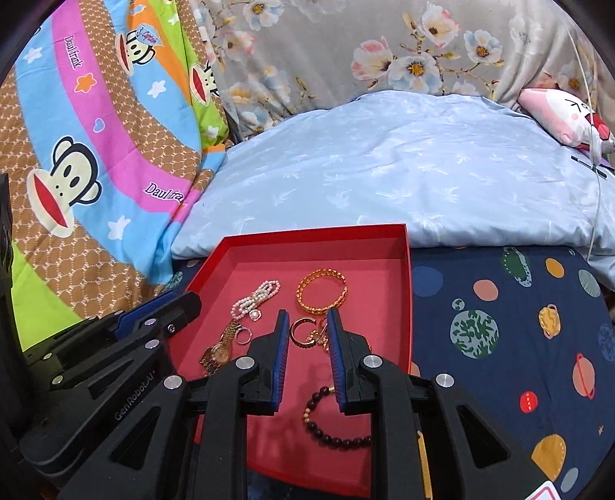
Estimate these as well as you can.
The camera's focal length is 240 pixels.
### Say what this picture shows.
A black gripper reaches over a red tray of jewelry on a bed with colorful, patterned bedding.

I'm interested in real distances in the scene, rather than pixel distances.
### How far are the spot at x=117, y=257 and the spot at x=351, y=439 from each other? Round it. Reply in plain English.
~47 cm

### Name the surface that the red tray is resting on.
It is resting on a bed covered with dark blue, planet-print fabric.

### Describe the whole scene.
A red, square-cornered tray sits on dark blue fabric printed with planets, holding several pieces of jewelry, including a gold-colored bangle, a strand of white beads and a dark beaded bracelet. A black two-fingered gripper extends over the tray from the bottom of the view. Behind it are light blue bedding, a floral fabric backdrop and a bright cloth with cartoon monkey faces.

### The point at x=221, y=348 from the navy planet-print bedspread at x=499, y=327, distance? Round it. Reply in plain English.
The distance is about 28 cm.

